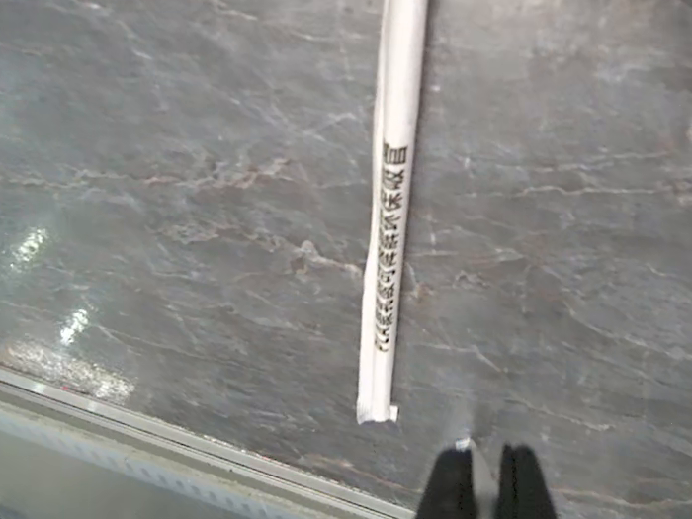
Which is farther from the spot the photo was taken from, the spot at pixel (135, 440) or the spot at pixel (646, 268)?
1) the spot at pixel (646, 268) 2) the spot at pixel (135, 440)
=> 2)
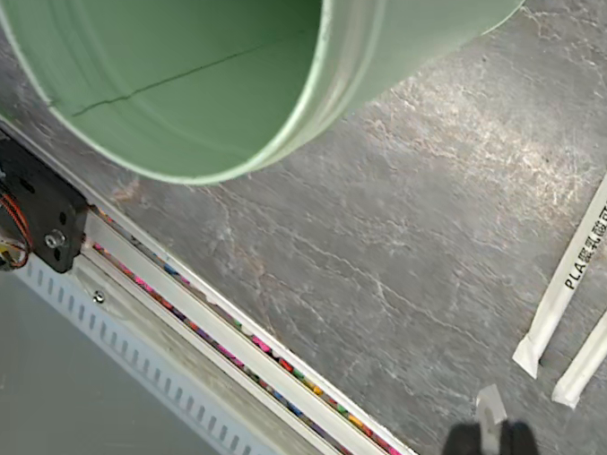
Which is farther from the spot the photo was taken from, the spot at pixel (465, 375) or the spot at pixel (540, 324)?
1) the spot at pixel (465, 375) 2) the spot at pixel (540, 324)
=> 1)
